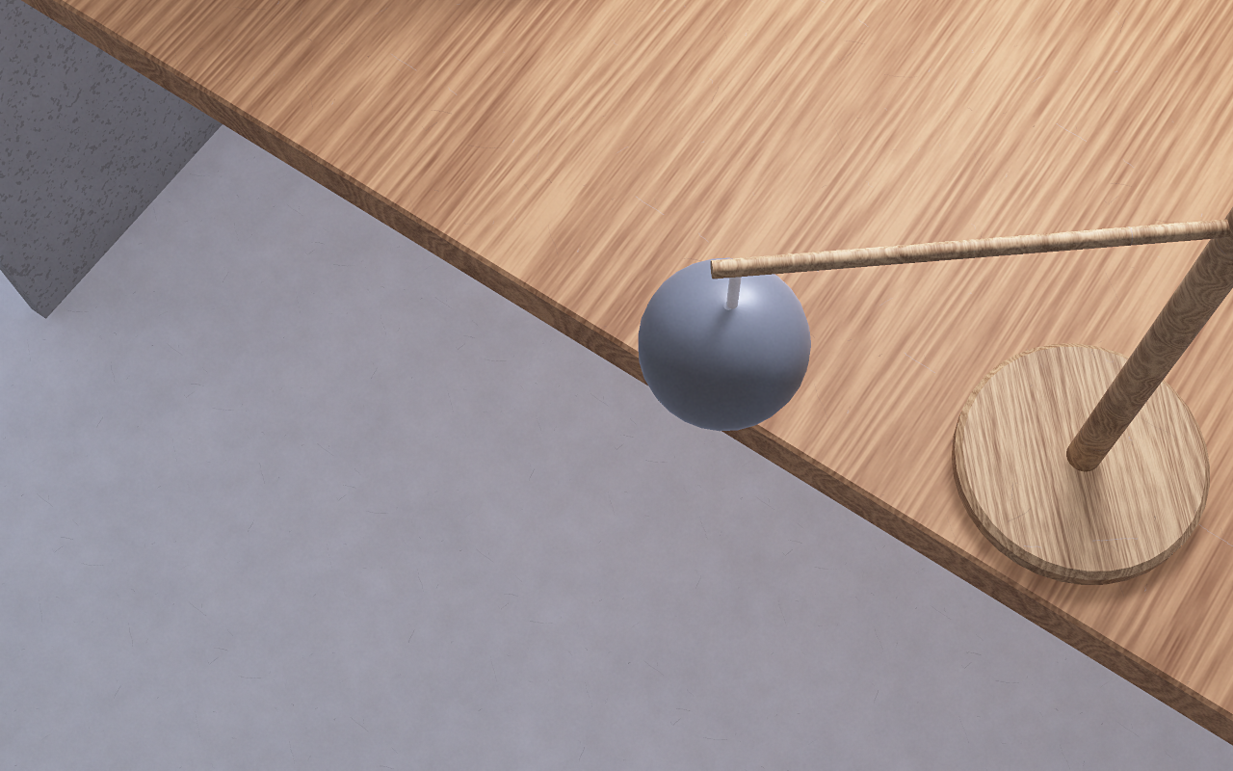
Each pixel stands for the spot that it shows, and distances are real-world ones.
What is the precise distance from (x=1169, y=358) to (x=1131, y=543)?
0.13 m

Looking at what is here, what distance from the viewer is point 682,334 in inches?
20.95

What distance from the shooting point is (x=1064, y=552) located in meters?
0.69

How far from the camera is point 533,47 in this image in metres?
0.82

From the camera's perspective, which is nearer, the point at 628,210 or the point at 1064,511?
the point at 1064,511

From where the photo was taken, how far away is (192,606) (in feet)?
4.93

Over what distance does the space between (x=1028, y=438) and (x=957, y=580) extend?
821mm

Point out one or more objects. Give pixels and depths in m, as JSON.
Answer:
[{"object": "ball", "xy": [723, 348], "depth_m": 0.528}]

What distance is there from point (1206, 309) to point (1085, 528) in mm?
165

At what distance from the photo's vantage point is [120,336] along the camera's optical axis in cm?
161.8

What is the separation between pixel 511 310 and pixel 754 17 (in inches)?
32.71

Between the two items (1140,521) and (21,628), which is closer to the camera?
(1140,521)

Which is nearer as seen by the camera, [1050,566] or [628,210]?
[1050,566]

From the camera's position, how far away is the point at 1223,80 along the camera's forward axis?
80.2cm

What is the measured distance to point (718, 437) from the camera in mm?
1565

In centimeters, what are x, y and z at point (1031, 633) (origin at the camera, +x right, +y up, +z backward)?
(39.0, -23.3, -148.2)

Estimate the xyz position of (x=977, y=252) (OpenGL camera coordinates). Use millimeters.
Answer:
(116, 43, -508)

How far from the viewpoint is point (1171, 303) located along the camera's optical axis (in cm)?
56.7
